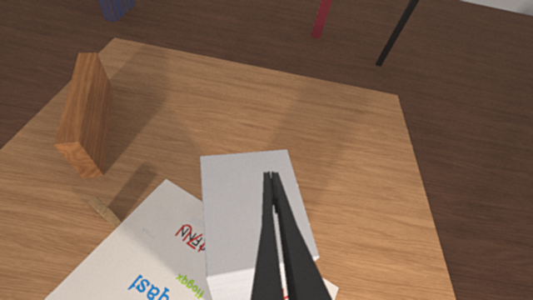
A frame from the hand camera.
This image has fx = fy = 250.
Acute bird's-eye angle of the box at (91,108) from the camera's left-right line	75°
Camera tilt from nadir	38°
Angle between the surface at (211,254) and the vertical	90°
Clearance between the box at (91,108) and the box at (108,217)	7 centimeters
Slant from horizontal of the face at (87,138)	90°
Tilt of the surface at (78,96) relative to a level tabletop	0°
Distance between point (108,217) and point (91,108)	20 centimeters
